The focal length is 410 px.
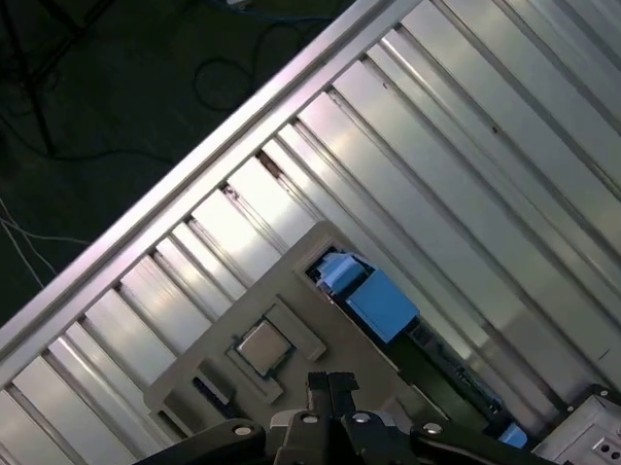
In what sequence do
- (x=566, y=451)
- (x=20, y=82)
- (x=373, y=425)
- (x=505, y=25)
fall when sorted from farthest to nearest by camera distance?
(x=20, y=82), (x=505, y=25), (x=566, y=451), (x=373, y=425)

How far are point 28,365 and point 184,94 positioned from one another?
3.285 ft

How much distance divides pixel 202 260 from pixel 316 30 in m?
1.070

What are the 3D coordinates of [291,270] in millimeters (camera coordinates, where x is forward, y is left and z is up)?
(328, 15, -30)

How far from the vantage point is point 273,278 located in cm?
32.8

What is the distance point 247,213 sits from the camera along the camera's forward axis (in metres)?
0.341

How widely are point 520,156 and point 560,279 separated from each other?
0.108 meters

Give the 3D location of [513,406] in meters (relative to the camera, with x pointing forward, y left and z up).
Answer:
(0.338, -0.168, -0.145)

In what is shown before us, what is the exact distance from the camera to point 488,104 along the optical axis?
0.349m

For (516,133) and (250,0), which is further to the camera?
(250,0)

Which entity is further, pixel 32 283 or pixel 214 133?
pixel 32 283

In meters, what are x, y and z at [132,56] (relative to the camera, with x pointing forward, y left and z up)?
(1.170, 0.518, 0.513)

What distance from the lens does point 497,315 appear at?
34.0 centimetres

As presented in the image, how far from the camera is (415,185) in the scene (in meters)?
0.345

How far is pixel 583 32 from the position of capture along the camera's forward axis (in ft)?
1.158

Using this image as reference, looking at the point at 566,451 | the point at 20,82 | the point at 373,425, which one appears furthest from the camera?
the point at 20,82

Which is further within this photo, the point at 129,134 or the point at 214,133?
the point at 129,134

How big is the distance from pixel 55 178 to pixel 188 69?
19.67 inches

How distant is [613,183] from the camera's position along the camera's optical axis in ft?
1.148

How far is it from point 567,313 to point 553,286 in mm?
25

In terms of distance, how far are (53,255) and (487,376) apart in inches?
47.56

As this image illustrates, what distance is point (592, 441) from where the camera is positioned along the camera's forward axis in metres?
0.313

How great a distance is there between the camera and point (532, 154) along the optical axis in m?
0.348
